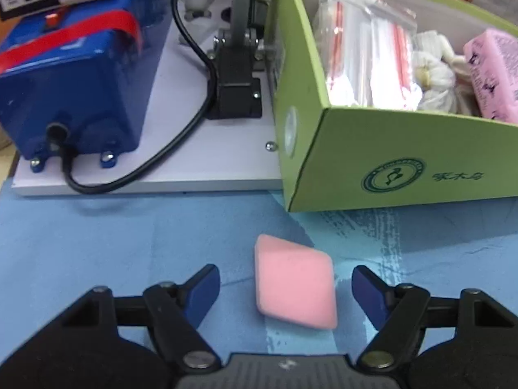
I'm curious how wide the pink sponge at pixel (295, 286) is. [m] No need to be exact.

0.04

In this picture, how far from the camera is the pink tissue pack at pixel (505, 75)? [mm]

169

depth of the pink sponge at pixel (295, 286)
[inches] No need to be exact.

6

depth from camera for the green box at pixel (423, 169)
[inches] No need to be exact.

6

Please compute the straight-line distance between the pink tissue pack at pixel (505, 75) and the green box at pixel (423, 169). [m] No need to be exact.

0.12

